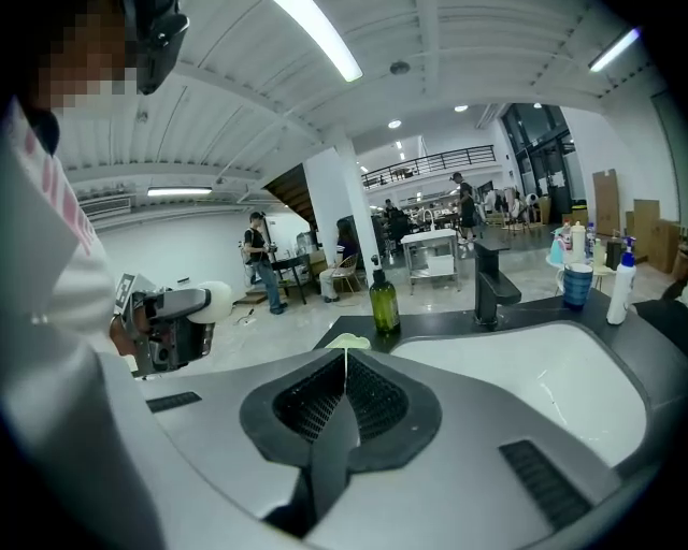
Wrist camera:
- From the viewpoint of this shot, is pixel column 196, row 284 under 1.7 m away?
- No
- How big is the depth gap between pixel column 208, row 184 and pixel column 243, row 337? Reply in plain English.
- The depth of pixel column 208, row 184 minus the depth of pixel column 243, row 337 comes out to 0.51 m.
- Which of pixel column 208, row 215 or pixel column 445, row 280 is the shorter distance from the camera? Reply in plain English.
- Between pixel column 208, row 215 and pixel column 445, row 280, the lens is nearest to pixel column 445, row 280.
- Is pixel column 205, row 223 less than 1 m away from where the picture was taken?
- No
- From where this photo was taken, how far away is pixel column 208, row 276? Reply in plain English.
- The distance between the lens and pixel column 208, row 276 is 3.33 m.
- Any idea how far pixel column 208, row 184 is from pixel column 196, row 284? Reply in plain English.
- The straight-line distance between pixel column 208, row 184 and pixel column 196, row 284 is 2.31 m.
